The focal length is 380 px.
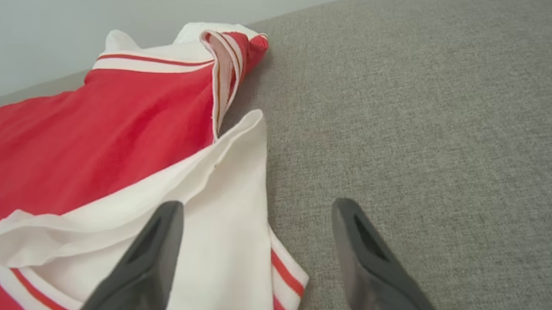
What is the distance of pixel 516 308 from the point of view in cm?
11.2

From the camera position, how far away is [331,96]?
0.20 meters

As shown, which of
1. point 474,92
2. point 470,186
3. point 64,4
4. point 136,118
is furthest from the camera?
point 64,4

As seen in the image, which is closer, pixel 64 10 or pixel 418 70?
pixel 418 70

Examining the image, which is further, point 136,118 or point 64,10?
point 64,10

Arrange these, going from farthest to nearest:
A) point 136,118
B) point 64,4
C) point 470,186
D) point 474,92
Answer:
1. point 64,4
2. point 136,118
3. point 474,92
4. point 470,186

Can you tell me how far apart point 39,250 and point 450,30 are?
0.767ft

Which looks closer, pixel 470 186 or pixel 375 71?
pixel 470 186

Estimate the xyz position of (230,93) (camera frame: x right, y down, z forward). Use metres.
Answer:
(-0.025, -0.033, 0.207)

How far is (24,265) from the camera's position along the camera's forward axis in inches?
6.07

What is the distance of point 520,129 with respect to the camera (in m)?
0.15

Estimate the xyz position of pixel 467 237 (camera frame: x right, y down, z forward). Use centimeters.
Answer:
(6.6, 2.9, 13.0)

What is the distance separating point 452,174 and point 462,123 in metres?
0.03

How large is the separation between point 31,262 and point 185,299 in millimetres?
75

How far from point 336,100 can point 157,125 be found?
3.99 inches

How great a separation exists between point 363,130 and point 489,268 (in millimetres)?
78

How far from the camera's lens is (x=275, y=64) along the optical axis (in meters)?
0.24

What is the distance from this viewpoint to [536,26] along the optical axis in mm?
198

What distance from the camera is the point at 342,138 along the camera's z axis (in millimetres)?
175

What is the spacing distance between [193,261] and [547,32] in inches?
8.06

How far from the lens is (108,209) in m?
0.17

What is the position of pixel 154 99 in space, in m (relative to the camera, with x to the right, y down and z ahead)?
(-0.072, -0.033, 0.225)

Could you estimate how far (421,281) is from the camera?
123 millimetres
